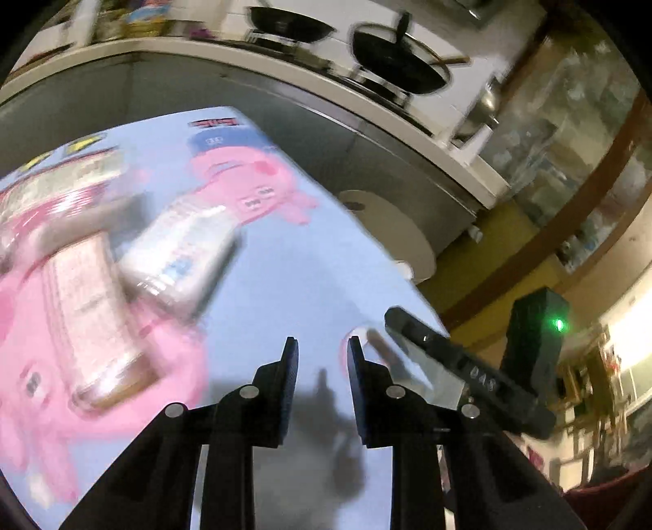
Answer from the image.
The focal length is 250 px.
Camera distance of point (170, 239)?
0.152 m
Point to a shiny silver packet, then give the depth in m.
(179, 253), 0.151 m
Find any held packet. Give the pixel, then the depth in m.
The camera can't see the held packet from here.
